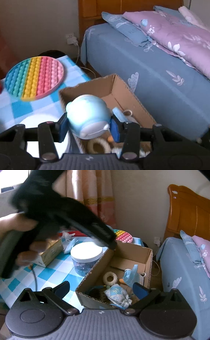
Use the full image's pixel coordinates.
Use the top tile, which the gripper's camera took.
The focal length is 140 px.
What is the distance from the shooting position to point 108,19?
96.0cm

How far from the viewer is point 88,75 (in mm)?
1197

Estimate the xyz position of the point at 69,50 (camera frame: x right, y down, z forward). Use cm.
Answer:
(-32.8, -32.0, 123.1)

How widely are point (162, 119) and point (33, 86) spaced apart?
600 mm

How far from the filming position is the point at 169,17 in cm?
90.9

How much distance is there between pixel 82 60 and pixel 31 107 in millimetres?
866

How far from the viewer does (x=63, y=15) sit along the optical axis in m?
0.981

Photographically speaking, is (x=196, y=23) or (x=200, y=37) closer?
(x=200, y=37)

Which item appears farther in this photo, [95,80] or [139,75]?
[139,75]

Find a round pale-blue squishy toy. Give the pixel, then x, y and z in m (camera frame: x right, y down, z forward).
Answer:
(88, 118), at (-0.014, 0.029, 0.117)

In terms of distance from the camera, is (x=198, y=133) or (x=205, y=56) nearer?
(x=198, y=133)

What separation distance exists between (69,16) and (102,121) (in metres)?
1.120

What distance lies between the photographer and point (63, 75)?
39.0 cm

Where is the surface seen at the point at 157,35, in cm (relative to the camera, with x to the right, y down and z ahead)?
(32.6, -29.9, 76.0)

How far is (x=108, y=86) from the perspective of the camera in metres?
0.326

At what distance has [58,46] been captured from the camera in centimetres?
114.1

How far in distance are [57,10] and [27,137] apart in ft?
3.594

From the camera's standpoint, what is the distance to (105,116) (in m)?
0.124
